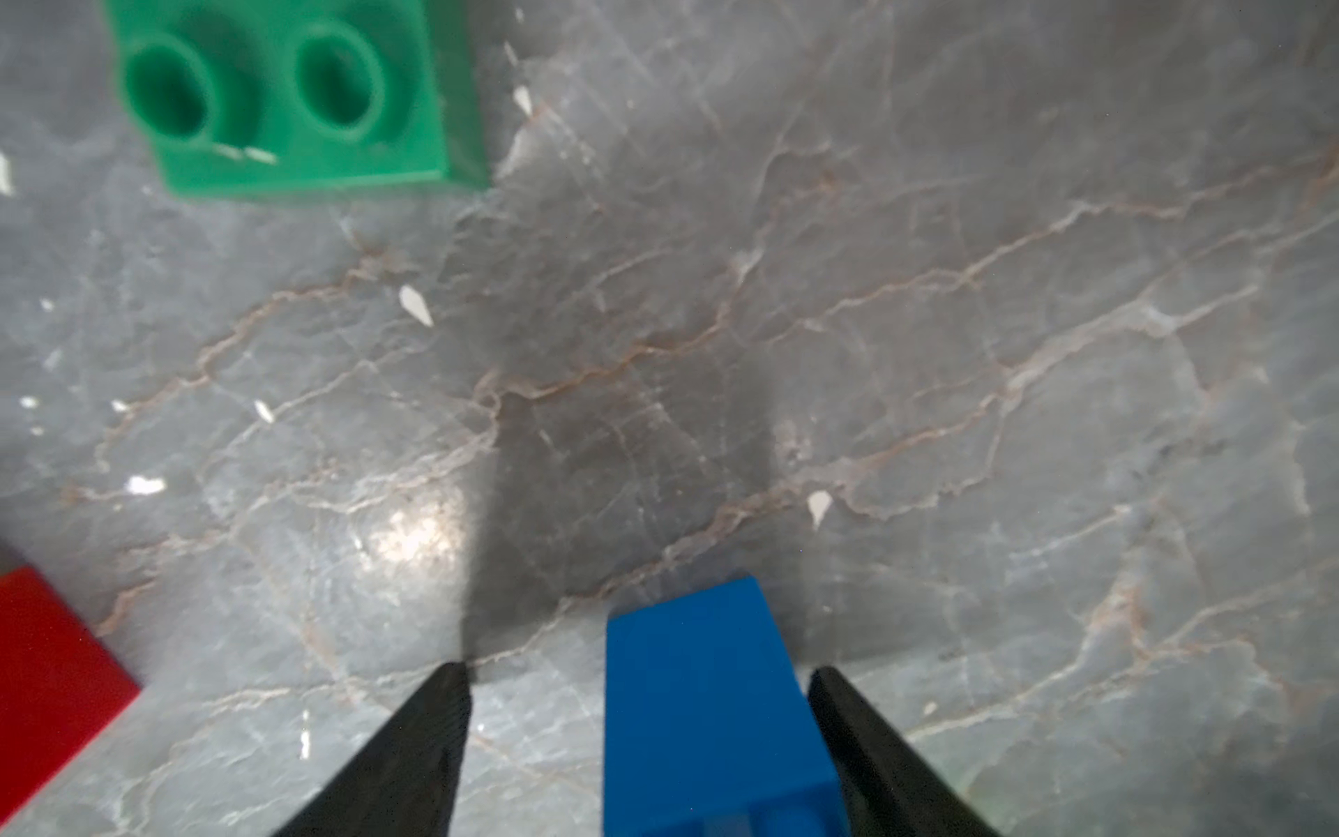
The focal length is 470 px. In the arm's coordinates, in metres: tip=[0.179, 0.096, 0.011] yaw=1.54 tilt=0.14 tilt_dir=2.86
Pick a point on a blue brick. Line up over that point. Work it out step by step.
Blue brick: at (704, 696)
Spot straight below the gripper: (646, 661)
Offset right in the picture ≈ 0.009 m
Offset up in the picture ≈ 0.016 m, after correcting for the viewing angle (in raw pixels, the point is below the landing spot)
Picture right, in the arm's axes = (cos(yaw), sin(yaw)) = (cos(1.54), sin(1.54)) = (0.031, 1.000)
Picture up, in the arm's axes = (-sin(yaw), cos(yaw)) = (-1.000, 0.031)
Move = offset right × picture right + offset up × picture up = 0.009 × (0.031, 1.000) + 0.016 × (-1.000, 0.031) = (-0.016, 0.009) m
Target = tip + move = (0.179, 0.096) + (-0.016, 0.009) = (0.163, 0.105) m
Distance to move = √((-0.016)² + 0.009²) = 0.018 m
Lined up before moving (within 0.02 m)? 0.018 < 0.02, so yes
